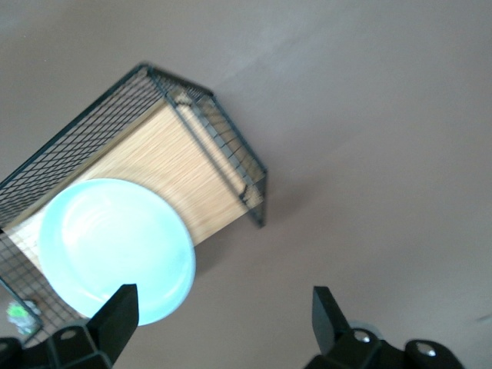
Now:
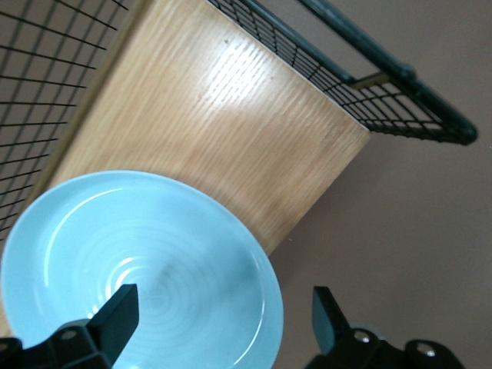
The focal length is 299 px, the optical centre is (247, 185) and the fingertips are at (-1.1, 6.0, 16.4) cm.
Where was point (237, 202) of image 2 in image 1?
[186, 213]
